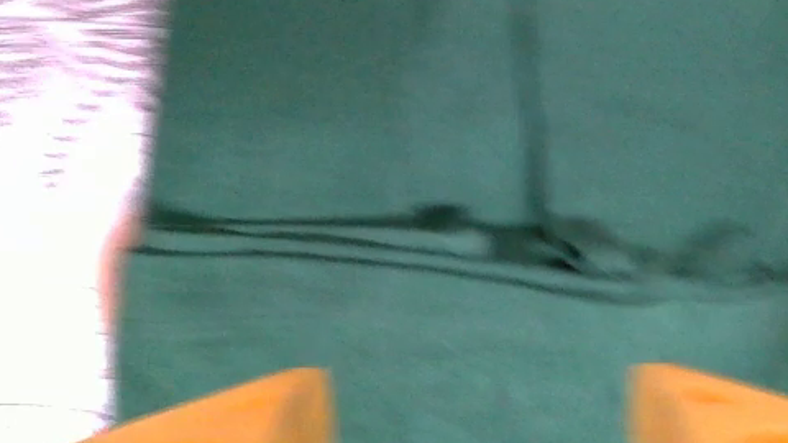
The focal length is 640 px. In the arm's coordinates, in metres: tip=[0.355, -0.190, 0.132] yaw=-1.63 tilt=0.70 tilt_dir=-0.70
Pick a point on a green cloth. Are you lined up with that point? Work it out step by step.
Green cloth: pixel (504, 133)
Where the gripper would land, going straight down: (309, 302)
Gap right in the image ≈ 0.070 m
Gap up in the image ≈ 0.056 m
Image right, in the arm's axes = (cos(yaw), sin(yaw)) = (cos(-1.63), sin(-1.63)) = (-0.059, -0.998)
Image up, in the arm's axes = (-sin(yaw), cos(yaw)) = (0.998, -0.059)
Move = gap right * image right + gap up * image up = 0.070 * (-0.059, -0.998) + 0.056 * (0.998, -0.059) = (0.052, -0.073) m
Goal = tip + move = (0.355, -0.190) + (0.052, -0.073) = (0.407, -0.263) m
Distance to move = sqrt(0.052^2 + (-0.073)^2) = 0.090 m
Lined up (within 0.02 m)? 0.090 >= 0.02, so no
